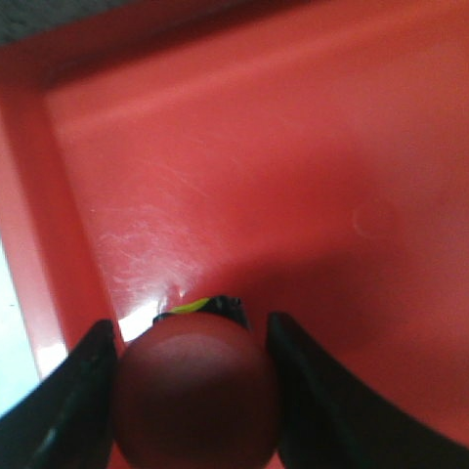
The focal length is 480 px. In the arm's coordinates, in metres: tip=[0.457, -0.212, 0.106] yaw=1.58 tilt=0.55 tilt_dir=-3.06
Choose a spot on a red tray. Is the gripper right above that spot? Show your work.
Red tray: pixel (291, 156)
Going straight down, the gripper lands at: (200, 355)
Error right in the image ~ 0.038 m
Error up in the image ~ 0.075 m
Image right, in the arm's axes = (cos(yaw), sin(yaw)) = (cos(1.58), sin(1.58)) = (-0.009, 1.000)
Image up, in the arm's axes = (-sin(yaw), cos(yaw)) = (-1.000, -0.009)
Move = error right * image right + error up * image up = 0.038 * (-0.009, 1.000) + 0.075 * (-1.000, -0.009) = (-0.075, 0.037) m
Target = tip + move = (0.457, -0.212) + (-0.075, 0.037) = (0.382, -0.175) m
Distance to move = sqrt((-0.075)**2 + 0.037**2) = 0.084 m
Lined up (within 0.02 m)? 0.084 >= 0.02, so no
